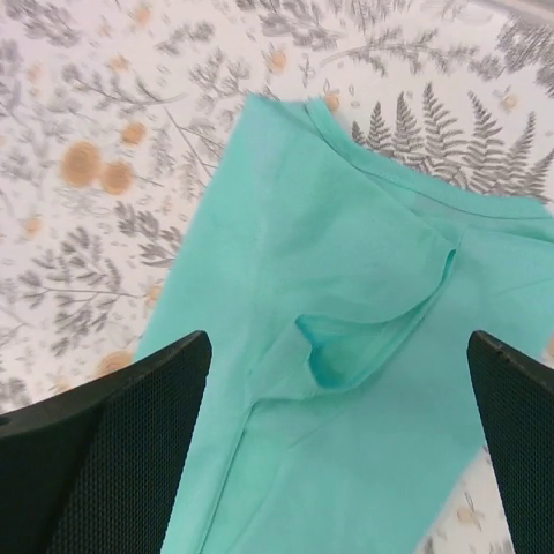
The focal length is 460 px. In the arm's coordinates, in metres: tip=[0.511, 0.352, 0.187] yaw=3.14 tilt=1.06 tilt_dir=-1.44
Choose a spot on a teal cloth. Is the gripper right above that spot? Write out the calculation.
Teal cloth: at (337, 271)
Going straight down, the gripper lands at: (395, 350)
Offset right in the picture ≈ -0.039 m
Offset up in the picture ≈ 0.054 m
Picture right, in the arm's axes = (cos(yaw), sin(yaw)) = (cos(3.14), sin(3.14)) = (-1.000, 0.002)
Picture up, in the arm's axes = (-sin(yaw), cos(yaw)) = (-0.002, -1.000)
Move = offset right × picture right + offset up × picture up = -0.039 × (-1.000, 0.002) + 0.054 × (-0.002, -1.000) = (0.039, -0.054) m
Target = tip + move = (0.511, 0.352) + (0.039, -0.054) = (0.550, 0.298) m
Distance to move = √(0.039² + (-0.054)²) = 0.067 m
Lined up (within 0.02 m)? 0.067 ≥ 0.02, so no
